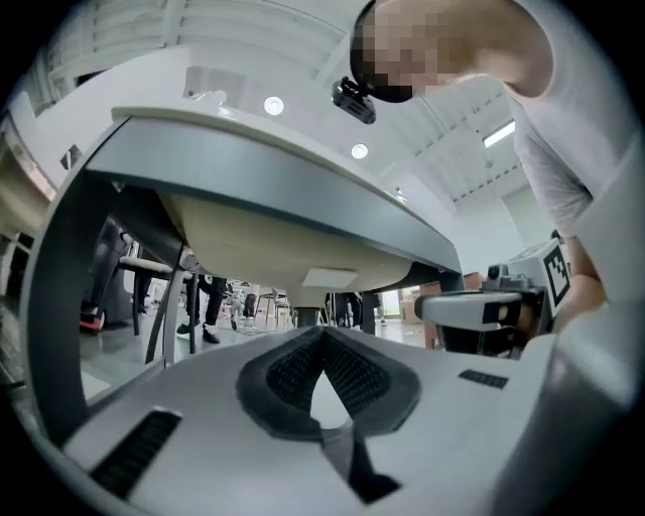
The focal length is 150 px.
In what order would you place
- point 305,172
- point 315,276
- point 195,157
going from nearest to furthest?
point 195,157 < point 305,172 < point 315,276

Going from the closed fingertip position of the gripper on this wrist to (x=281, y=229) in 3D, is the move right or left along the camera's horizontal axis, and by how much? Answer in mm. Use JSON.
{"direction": "left", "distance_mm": 57}

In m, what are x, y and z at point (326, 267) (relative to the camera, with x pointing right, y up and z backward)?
(0.005, -0.018, -0.229)

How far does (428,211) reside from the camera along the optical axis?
11.919 feet

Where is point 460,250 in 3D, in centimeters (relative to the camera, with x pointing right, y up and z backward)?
(322.0, 13.0, -285.5)

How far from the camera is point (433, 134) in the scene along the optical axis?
1.604 metres

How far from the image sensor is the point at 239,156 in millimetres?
114

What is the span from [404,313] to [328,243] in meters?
3.637

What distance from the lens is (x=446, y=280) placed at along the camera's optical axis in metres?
0.328

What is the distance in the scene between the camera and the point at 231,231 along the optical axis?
163 millimetres

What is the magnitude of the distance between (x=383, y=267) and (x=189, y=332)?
3.283 feet

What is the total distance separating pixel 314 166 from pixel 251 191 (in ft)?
0.266

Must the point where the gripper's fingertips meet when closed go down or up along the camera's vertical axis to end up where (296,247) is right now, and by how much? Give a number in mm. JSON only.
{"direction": "up", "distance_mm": 64}

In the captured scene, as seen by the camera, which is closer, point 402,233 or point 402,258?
point 402,233

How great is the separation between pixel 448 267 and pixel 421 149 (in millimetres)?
2703

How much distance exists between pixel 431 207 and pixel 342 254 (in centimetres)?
465.7

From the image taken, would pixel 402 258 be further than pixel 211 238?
Yes

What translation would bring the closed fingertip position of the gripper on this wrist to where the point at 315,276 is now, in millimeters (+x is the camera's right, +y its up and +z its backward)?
(-19, 21, -127)

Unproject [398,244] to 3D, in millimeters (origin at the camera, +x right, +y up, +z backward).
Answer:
(104, 16, -196)

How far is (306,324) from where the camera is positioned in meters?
0.276

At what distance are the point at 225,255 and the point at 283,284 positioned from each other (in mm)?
114

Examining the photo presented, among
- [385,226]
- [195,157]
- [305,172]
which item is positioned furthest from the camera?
[385,226]

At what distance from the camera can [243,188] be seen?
110 millimetres

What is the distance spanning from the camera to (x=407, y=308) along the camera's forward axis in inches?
118.39

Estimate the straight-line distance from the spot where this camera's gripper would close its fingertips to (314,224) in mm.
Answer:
90

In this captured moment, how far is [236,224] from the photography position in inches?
6.27

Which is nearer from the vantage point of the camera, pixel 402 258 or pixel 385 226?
pixel 385 226
